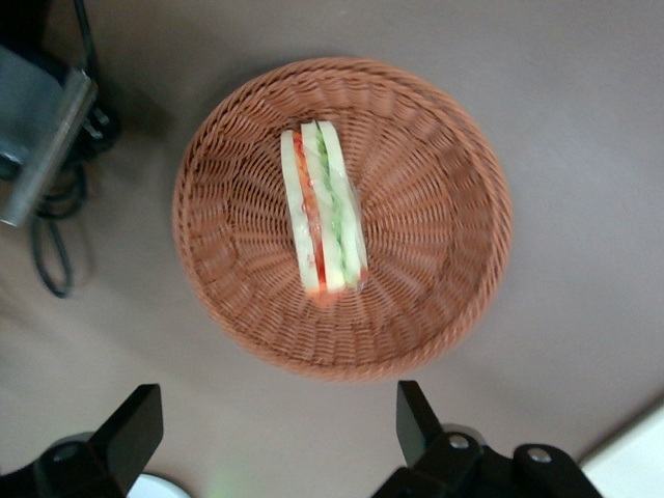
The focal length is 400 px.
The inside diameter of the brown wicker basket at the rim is 27.3 cm.
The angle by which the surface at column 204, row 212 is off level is 60 deg.
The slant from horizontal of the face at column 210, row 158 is 62 deg.
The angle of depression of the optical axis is 68 deg.
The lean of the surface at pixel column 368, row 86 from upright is 31 deg.
